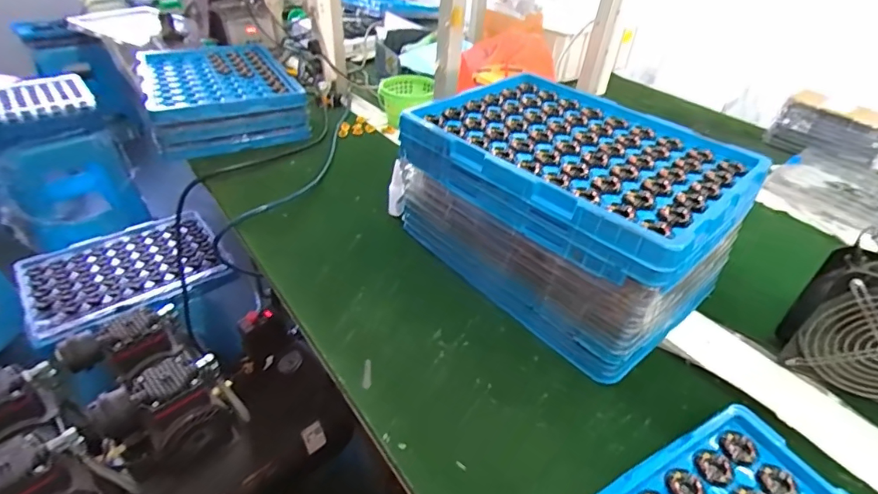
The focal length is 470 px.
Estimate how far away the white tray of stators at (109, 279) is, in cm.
100.8
